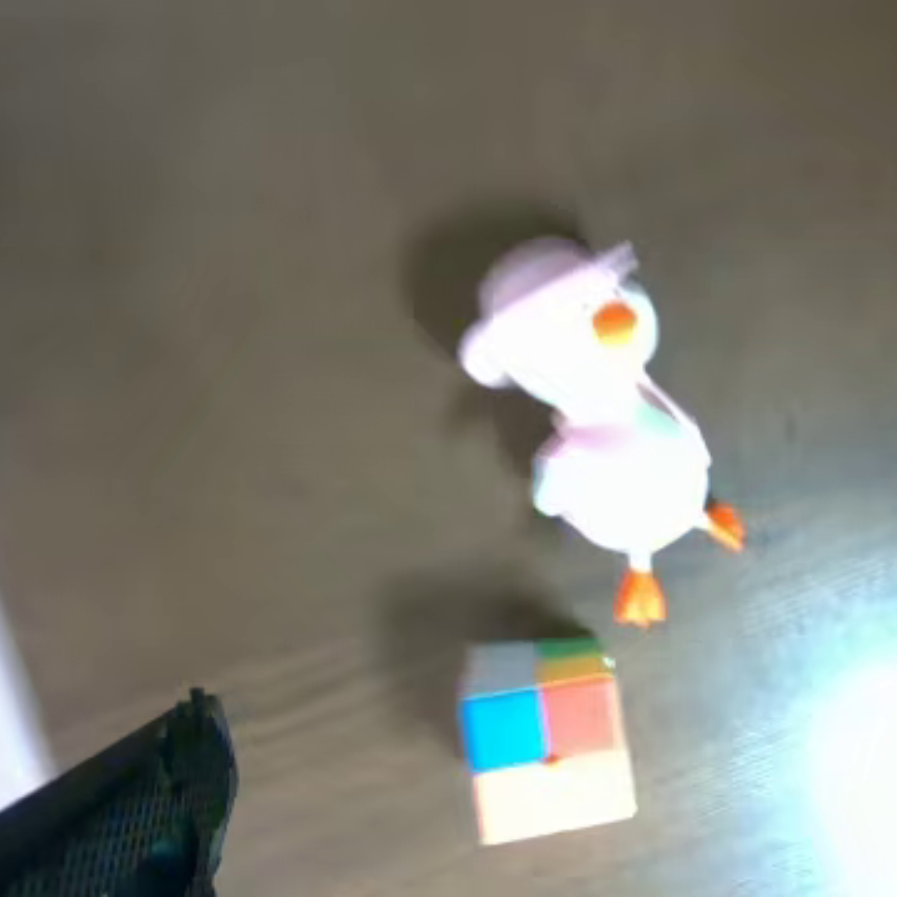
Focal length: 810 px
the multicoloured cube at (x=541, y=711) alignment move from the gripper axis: left: 9 mm / down: 117 mm
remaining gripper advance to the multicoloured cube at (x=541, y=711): 131 mm
